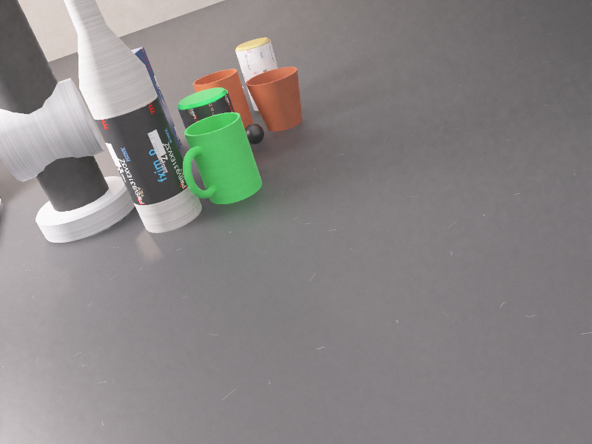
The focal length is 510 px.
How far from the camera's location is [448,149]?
62.0 cm

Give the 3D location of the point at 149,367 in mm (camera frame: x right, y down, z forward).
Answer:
(-120, 119, 418)

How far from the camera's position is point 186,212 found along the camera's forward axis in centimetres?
62.9

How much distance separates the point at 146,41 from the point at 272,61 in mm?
1932

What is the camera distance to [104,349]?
0.455 meters

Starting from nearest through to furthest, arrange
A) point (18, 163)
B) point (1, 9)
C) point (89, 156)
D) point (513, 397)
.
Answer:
point (513, 397)
point (1, 9)
point (18, 163)
point (89, 156)

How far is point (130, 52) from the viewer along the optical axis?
56.2cm

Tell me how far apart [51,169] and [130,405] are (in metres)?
0.382

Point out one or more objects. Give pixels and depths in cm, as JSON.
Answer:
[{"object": "mug", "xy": [221, 159], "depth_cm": 62.2}, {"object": "ball", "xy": [254, 133], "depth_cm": 79.9}, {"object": "cup", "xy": [277, 98], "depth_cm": 80.9}]

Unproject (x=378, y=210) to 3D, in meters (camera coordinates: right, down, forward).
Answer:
(0.087, -0.012, 0.539)

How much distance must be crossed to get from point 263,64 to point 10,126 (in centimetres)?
44.8

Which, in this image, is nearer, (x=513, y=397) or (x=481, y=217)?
(x=513, y=397)

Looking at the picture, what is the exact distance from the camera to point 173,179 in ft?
1.996

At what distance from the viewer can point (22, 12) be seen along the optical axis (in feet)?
1.990

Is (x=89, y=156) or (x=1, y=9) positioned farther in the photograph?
(x=89, y=156)

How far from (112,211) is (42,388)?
0.961ft

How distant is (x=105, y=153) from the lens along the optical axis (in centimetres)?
100.6

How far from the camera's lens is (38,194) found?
35.01 inches
